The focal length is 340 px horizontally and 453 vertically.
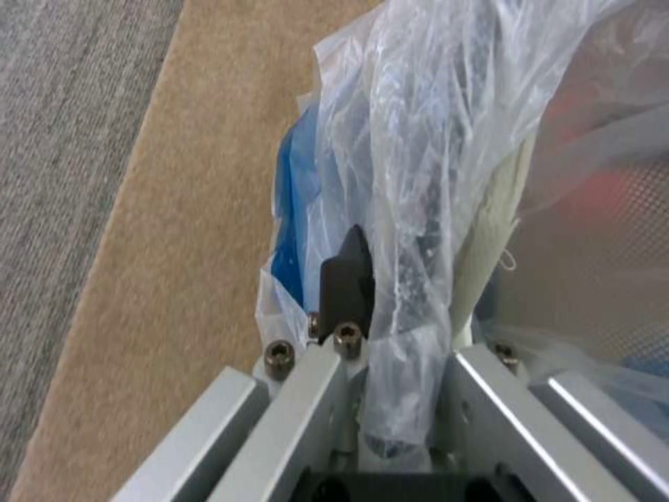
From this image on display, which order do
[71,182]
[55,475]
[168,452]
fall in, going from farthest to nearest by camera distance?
[71,182] > [55,475] > [168,452]

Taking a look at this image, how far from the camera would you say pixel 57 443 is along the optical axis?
29.3 cm

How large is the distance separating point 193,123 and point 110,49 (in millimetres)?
143

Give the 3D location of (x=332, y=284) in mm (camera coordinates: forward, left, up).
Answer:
(119, 1, -8)

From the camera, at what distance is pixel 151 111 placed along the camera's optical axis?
39.7 cm

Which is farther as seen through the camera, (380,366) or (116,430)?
(116,430)

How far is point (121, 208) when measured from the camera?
0.36m

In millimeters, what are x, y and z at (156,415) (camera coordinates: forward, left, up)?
(307, 163, -111)

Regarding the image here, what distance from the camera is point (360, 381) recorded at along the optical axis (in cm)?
9.6

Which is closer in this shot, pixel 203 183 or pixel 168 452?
pixel 168 452

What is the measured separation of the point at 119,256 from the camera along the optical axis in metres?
0.34

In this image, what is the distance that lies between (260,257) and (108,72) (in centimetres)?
27.0

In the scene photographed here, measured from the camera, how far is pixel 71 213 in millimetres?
360

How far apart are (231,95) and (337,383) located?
1.279 feet

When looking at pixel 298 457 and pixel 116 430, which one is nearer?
pixel 298 457

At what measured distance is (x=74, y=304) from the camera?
1.096 ft

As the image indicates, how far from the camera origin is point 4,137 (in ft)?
1.24

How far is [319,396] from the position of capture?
2.99 inches

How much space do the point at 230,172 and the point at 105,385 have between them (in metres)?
0.20

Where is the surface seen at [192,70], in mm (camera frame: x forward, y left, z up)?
(419, 177, 172)

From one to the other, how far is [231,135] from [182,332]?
0.18 metres

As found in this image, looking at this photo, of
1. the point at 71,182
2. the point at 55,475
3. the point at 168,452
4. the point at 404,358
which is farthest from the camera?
the point at 71,182
